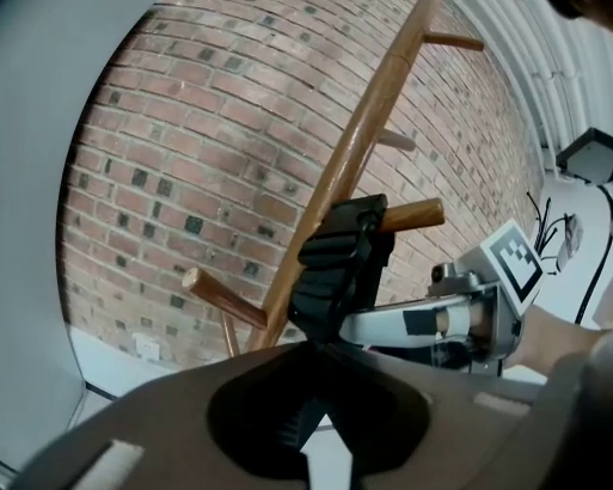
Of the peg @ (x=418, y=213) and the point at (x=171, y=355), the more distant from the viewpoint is the point at (x=171, y=355).
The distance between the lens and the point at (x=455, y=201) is 59.1 cm.
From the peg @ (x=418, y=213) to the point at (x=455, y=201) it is 74.3 cm.
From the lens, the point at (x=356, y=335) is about 12.9 cm away.
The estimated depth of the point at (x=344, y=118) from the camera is 42.3 cm.
